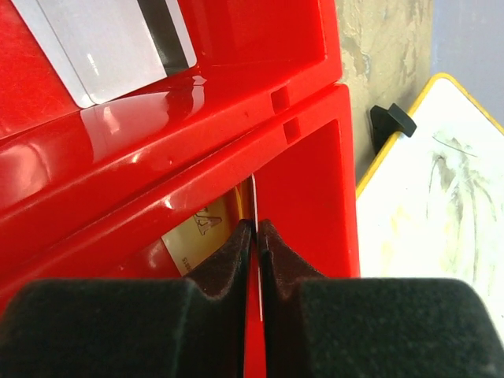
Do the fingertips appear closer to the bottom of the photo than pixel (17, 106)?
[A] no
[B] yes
B
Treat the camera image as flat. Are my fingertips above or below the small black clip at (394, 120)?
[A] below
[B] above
A
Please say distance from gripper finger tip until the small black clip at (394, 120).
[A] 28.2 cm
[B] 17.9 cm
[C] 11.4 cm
B
